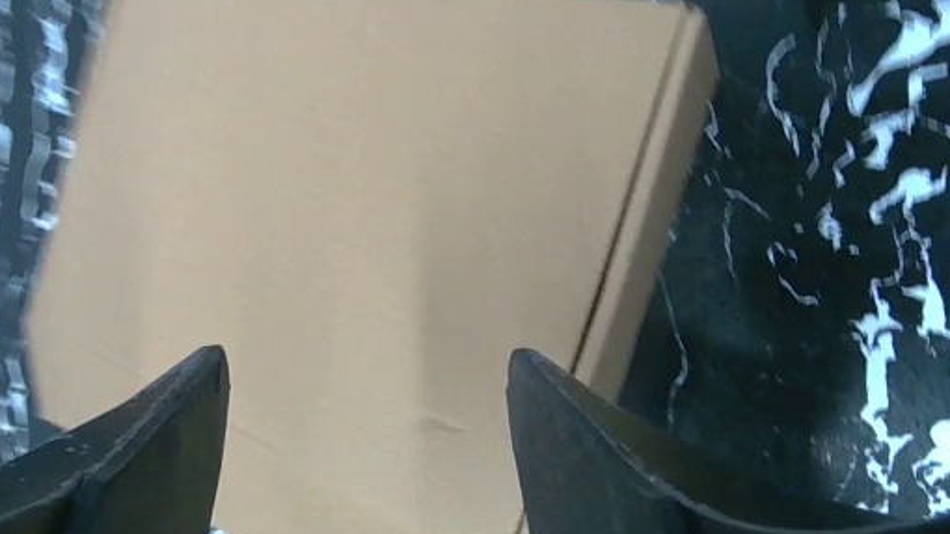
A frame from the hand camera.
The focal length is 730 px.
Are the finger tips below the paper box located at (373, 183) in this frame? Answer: Yes.
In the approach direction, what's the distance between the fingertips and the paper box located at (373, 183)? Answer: The forward offset of the paper box located at (373, 183) from the gripper's fingertips along the gripper's pointing direction is 108mm.
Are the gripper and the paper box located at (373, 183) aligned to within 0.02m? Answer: No
